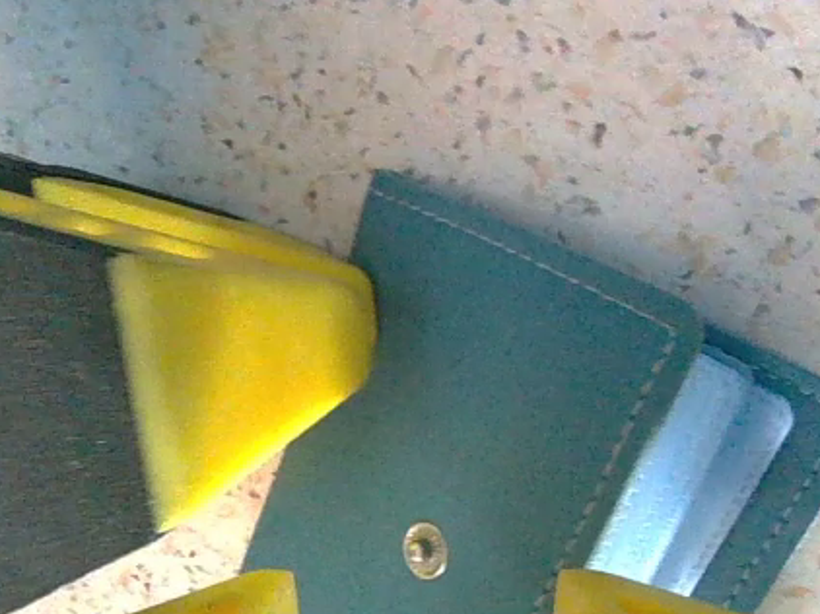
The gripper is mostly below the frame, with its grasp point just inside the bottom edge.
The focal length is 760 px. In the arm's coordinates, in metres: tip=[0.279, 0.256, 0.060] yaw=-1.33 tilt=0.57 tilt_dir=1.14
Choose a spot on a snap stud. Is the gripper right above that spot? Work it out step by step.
Snap stud: pixel (424, 550)
Where the gripper would land: (492, 540)
Offset right in the picture ≈ -0.013 m
Offset up in the picture ≈ -0.005 m
Picture right, in the arm's axes = (cos(yaw), sin(yaw)) = (cos(-1.33), sin(-1.33)) = (0.238, -0.971)
Picture up, in the arm's axes = (-sin(yaw), cos(yaw)) = (0.971, 0.238)
Move = offset right * picture right + offset up * picture up = -0.013 * (0.238, -0.971) + (-0.005) * (0.971, 0.238) = (-0.008, 0.011) m
Target = tip + move = (0.279, 0.256) + (-0.008, 0.011) = (0.271, 0.267) m
Length of the move = sqrt((-0.008)^2 + 0.011^2) = 0.014 m
Lined up (within 0.02 m)? 0.014 < 0.02, so yes
